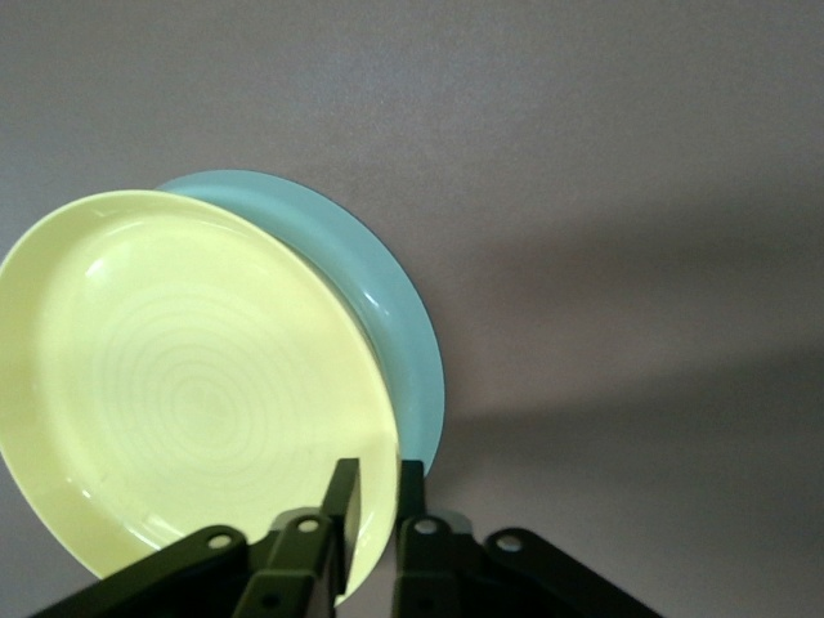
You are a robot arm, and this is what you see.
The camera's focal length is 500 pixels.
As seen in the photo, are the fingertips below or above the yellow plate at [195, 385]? below
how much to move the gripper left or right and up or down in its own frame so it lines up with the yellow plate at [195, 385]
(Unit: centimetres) 8.0cm left; 2.4cm up
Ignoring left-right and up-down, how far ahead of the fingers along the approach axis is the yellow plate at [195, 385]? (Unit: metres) about 0.045m
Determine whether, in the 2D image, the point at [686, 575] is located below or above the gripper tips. below
